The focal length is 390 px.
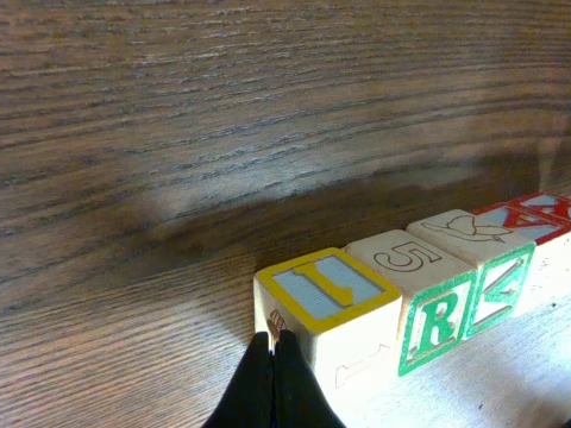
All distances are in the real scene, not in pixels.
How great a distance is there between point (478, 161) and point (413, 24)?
6.4cm

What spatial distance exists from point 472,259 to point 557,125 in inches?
3.77

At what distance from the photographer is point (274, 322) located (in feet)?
0.34

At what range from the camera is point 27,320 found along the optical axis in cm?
8.2

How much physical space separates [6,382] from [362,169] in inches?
4.16

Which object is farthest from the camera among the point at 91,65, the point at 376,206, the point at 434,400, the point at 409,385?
the point at 434,400

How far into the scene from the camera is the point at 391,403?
182 mm

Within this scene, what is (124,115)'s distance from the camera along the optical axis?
7.8 centimetres

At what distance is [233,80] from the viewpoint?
0.09 m

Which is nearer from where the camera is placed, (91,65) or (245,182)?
(91,65)

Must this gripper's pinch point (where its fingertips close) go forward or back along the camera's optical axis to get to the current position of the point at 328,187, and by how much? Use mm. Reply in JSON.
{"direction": "forward", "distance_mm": 18}

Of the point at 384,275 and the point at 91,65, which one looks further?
the point at 384,275

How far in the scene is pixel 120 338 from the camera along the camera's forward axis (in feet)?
0.31

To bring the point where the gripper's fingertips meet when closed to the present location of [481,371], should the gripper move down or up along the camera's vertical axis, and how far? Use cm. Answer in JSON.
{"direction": "down", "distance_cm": 5.7}

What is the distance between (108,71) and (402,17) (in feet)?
0.26

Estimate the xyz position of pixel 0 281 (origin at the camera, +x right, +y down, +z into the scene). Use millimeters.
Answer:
(-58, 14, 77)

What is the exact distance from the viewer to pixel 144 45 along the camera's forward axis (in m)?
0.08

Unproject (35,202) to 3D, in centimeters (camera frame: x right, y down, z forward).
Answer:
(-5.0, -0.2, 7.5)

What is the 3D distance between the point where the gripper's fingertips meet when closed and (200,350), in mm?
26

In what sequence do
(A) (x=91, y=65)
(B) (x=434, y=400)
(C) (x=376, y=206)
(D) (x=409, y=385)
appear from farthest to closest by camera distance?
(B) (x=434, y=400), (D) (x=409, y=385), (C) (x=376, y=206), (A) (x=91, y=65)

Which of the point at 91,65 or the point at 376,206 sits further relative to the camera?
the point at 376,206

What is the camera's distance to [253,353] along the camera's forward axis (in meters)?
0.08

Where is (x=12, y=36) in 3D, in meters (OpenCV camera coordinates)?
(-0.047, -0.030, 0.064)

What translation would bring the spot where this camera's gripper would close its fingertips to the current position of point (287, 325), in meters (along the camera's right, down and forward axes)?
(0.004, -0.006, 0.001)

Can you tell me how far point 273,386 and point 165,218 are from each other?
45mm

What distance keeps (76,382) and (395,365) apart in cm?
8.4

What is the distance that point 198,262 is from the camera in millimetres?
100
